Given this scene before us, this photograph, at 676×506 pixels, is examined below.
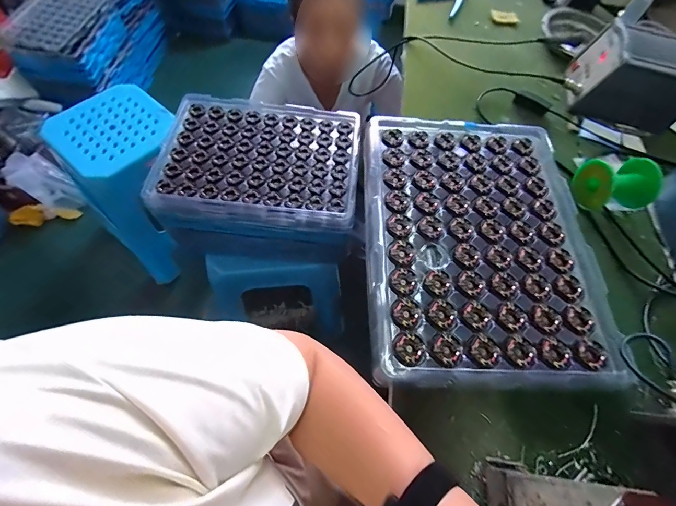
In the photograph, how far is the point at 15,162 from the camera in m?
1.249

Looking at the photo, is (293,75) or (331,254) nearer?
(331,254)

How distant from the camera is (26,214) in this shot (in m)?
1.254

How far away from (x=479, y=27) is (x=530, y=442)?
76.4 cm

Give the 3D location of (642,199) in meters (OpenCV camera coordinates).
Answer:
(0.418, -0.074, 0.463)

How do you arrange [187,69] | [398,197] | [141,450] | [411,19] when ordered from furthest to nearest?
[187,69]
[411,19]
[398,197]
[141,450]

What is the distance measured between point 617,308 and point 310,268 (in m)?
0.542

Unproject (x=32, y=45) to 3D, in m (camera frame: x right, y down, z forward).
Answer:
(-1.175, -0.799, 1.299)

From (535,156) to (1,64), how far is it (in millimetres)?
1872

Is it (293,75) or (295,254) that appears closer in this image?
(295,254)

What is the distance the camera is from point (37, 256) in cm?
122.4

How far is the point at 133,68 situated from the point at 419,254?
5.820 feet

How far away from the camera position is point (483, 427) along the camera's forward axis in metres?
0.350

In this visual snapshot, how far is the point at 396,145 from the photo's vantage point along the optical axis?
492 mm

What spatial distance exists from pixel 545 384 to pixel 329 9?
2.614ft

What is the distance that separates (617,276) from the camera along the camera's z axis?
0.451 m

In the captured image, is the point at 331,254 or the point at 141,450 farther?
the point at 331,254

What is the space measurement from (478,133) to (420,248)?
22.7cm

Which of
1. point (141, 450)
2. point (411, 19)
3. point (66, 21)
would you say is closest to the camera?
point (141, 450)

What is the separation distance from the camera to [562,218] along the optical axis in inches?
17.57

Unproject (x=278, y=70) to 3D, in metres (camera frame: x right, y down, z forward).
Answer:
(-0.158, -0.485, 0.894)

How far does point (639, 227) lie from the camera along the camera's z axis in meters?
0.484

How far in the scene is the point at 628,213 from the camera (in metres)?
0.506
